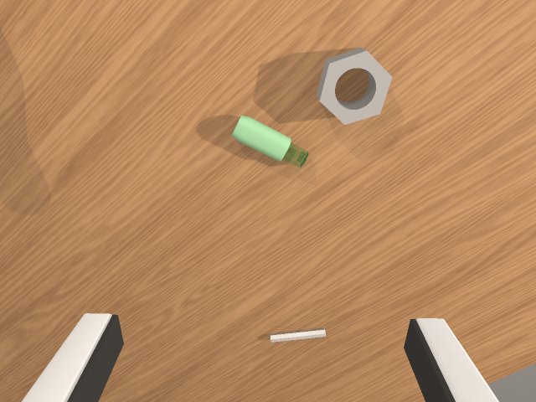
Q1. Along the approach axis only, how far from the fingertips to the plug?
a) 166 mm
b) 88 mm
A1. a

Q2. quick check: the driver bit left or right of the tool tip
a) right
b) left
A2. a

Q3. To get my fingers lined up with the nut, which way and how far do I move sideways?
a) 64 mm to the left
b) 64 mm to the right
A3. b

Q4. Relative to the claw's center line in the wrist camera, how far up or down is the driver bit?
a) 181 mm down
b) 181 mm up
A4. a

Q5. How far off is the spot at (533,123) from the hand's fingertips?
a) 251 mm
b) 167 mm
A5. a

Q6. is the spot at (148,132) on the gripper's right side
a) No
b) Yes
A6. a

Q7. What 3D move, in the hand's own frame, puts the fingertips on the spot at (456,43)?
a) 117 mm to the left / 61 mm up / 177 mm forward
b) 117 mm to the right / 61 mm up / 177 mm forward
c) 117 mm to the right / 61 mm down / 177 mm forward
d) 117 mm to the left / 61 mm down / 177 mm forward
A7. b

